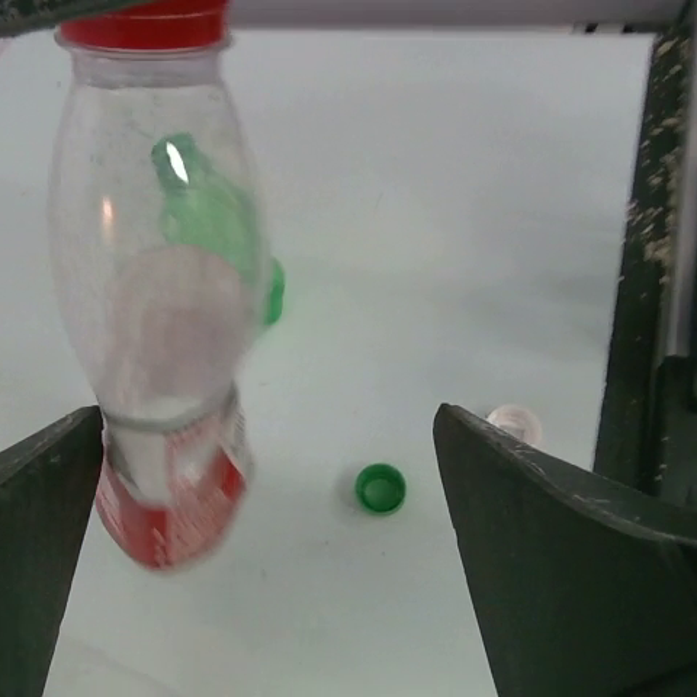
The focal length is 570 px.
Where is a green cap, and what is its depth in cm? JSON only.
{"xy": [378, 485], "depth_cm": 34.4}
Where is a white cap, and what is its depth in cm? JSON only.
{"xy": [513, 420], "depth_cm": 34.4}
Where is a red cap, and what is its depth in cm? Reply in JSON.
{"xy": [161, 25], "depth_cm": 9.7}
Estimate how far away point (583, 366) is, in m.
0.354
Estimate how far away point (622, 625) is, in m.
0.070
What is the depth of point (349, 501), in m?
0.346
